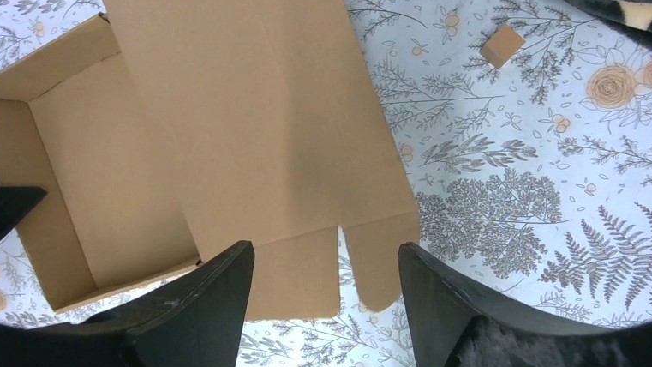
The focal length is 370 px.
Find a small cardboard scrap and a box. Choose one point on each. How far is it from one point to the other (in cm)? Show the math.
Small cardboard scrap: pixel (501, 46), depth ~ 32.7 cm
Box: pixel (277, 162), depth ~ 29.3 cm
Gap in the image plane ~ 22.2 cm
Depth gap = 32.7 - 29.3 = 3.4 cm
Straight-line distance = sqrt(gap in the image plane**2 + depth gap**2) = sqrt(22.2**2 + 3.4**2) = 22.5 cm
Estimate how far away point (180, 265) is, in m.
0.413
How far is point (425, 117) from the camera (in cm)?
36.8
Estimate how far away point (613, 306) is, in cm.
35.1
